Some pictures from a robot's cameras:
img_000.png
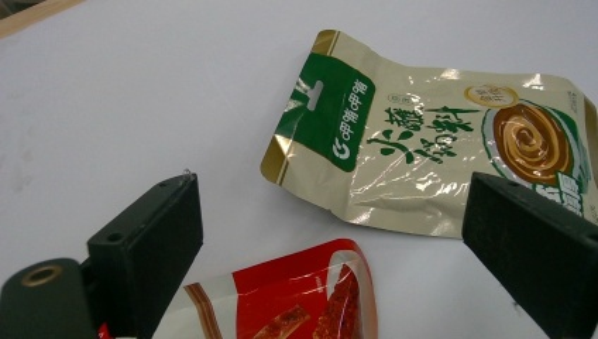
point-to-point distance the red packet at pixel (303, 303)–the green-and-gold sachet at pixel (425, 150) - 10.5 cm
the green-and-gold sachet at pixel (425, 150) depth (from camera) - 17.0 cm
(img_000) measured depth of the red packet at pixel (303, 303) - 12.4 cm
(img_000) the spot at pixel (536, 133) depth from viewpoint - 15.8 cm
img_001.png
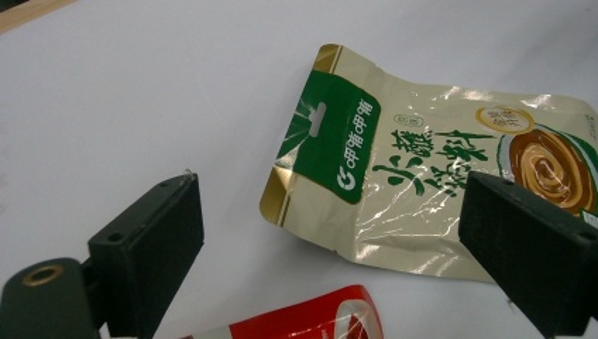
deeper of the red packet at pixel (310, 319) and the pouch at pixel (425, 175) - the pouch
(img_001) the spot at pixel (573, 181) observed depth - 14.2 cm
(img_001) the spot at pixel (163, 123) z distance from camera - 20.3 cm
